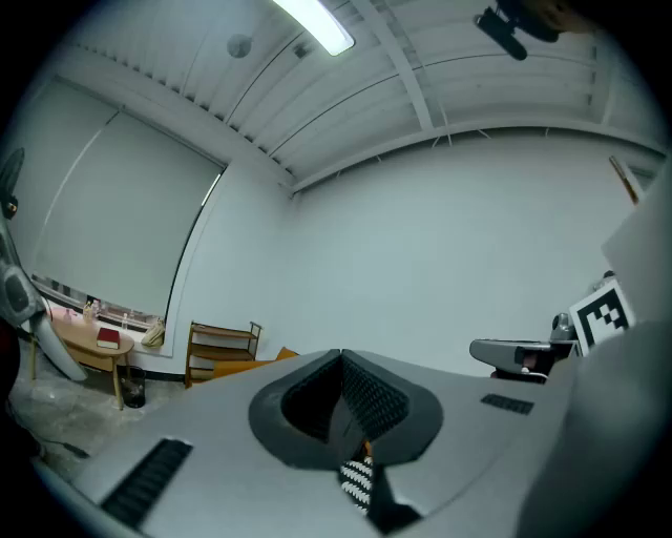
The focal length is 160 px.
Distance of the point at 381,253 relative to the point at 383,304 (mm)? Roughly 381 mm.
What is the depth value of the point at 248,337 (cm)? Estimated at 145.4 cm.
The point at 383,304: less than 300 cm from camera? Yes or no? Yes.
